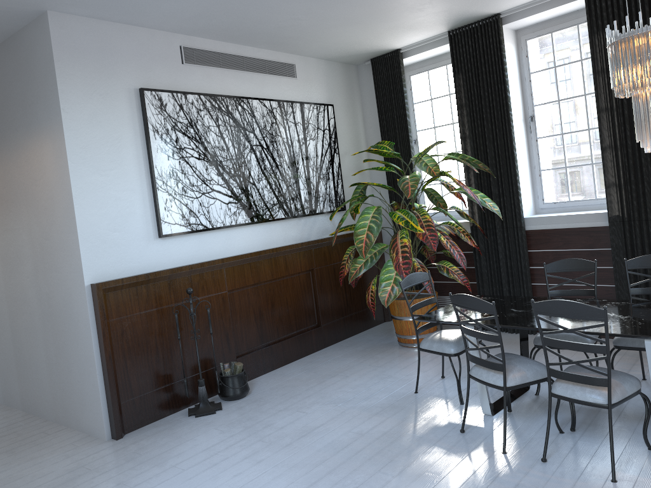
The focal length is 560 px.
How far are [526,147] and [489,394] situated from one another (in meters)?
2.87

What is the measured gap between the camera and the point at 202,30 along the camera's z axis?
511 cm

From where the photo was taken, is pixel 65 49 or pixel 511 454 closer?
pixel 511 454

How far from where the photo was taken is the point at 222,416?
4568mm

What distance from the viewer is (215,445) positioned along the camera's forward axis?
13.1 ft

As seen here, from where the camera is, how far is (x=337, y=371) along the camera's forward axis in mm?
5397

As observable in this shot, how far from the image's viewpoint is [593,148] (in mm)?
5616

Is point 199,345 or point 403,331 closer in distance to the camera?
point 199,345

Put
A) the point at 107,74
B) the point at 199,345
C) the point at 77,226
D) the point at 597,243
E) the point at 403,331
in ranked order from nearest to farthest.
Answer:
the point at 77,226, the point at 107,74, the point at 199,345, the point at 597,243, the point at 403,331

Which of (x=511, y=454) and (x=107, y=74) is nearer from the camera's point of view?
(x=511, y=454)

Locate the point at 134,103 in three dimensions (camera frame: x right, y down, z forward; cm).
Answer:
(-161, -99, 474)

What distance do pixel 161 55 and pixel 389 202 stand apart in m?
3.33

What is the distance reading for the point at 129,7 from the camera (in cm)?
438

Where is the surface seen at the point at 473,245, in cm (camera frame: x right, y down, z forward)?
(154, 25, 587)

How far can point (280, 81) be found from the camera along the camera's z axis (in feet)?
20.1

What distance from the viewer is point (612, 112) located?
508 cm

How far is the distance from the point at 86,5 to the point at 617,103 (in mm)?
4518

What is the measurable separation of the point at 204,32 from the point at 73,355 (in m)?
3.04

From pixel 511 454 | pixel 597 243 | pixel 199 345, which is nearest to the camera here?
pixel 511 454

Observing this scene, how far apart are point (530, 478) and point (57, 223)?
380 centimetres

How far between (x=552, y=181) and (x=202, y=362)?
399cm

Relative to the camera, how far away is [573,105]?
571 cm

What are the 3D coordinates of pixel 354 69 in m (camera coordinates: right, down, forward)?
(0.37, -1.93, 7.17)
